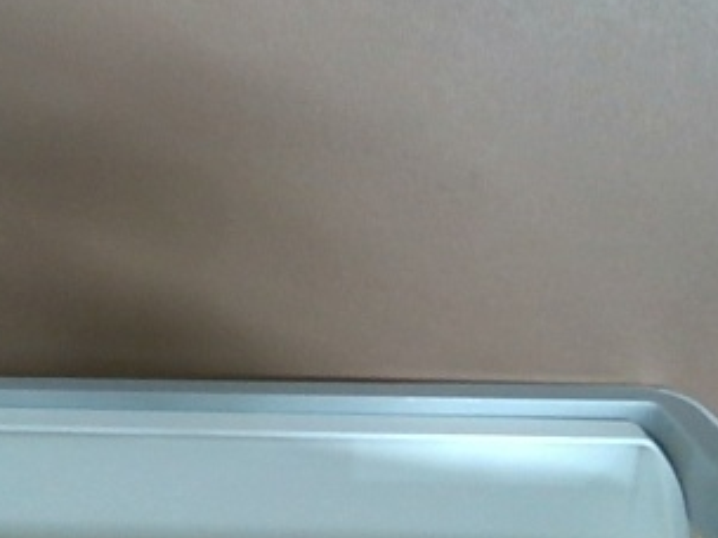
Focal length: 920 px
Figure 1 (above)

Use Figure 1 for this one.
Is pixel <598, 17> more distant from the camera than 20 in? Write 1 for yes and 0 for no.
0
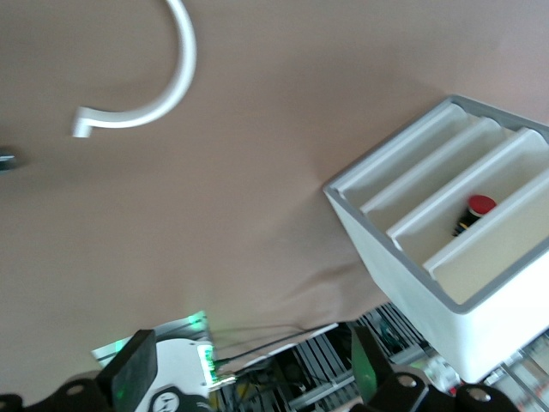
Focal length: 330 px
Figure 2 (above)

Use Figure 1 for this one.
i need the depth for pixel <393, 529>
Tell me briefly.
Roughly 10.2 in from the viewpoint.
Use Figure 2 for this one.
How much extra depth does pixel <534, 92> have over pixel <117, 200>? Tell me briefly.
Estimated 9.7 in.
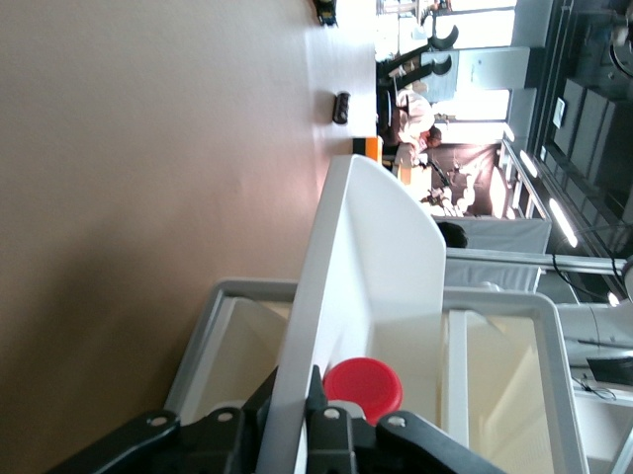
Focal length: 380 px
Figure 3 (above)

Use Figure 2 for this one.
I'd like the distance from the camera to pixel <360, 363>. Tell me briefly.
5.2 in or so.
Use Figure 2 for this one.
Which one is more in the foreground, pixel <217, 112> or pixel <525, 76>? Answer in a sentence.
I'd say pixel <217, 112>.
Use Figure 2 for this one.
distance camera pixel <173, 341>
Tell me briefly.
Close to 24.5 in.
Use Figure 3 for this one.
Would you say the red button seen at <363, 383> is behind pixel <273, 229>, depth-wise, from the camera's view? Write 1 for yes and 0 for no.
0
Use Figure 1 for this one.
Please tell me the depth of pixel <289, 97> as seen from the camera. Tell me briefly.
Close to 9.6 in.
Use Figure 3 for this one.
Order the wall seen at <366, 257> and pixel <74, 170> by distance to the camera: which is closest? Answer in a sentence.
I'd say pixel <74, 170>.
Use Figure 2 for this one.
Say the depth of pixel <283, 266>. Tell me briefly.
25.3 in, roughly.
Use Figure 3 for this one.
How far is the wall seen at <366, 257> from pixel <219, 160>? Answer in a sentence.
My estimate is 7.0 in.
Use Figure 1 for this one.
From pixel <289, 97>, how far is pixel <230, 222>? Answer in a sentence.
They're about 1.5 in apart.
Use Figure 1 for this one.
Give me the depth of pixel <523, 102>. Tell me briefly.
Somewhere near 9.7 in.
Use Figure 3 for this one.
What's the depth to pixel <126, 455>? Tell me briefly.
Depth: 3.8 in.
